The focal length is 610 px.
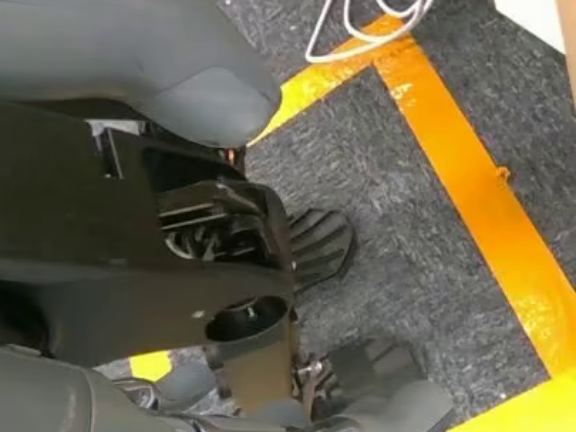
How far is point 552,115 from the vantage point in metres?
0.716

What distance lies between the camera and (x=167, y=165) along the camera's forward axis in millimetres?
328

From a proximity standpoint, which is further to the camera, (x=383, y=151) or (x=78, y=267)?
(x=383, y=151)

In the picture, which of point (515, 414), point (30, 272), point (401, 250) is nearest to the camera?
point (30, 272)

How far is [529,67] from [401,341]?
0.368 meters

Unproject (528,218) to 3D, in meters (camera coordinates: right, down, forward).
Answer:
(0.266, 0.003, 0.682)

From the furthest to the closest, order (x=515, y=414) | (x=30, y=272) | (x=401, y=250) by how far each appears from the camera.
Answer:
(x=401, y=250) > (x=515, y=414) > (x=30, y=272)

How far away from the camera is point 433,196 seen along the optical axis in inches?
29.48

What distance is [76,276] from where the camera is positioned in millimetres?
247

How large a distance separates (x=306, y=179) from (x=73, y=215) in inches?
23.77

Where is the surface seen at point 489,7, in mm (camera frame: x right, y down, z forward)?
(265, -273, 817)

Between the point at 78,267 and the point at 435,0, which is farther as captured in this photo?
the point at 435,0

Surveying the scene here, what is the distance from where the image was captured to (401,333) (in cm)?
69.9

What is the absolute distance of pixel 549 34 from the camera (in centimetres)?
73.7

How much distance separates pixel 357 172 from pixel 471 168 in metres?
0.148

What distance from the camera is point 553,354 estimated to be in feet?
2.014

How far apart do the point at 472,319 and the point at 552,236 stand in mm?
123

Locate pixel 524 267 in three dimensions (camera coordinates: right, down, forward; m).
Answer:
(0.255, 0.057, 0.662)

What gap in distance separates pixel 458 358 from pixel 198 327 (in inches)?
16.34

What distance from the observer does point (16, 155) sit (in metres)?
0.264

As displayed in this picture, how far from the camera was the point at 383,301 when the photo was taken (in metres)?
0.725

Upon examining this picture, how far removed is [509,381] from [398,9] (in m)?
0.542
